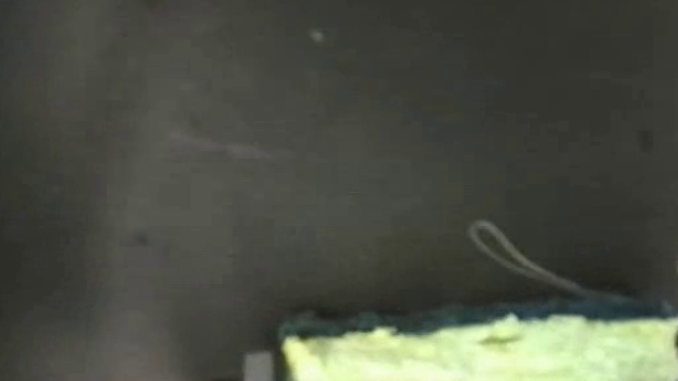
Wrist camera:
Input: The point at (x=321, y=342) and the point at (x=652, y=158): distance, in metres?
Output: 0.06 m
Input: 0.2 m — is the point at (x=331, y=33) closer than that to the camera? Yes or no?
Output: yes
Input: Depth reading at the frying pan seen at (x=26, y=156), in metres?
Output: 0.15 m
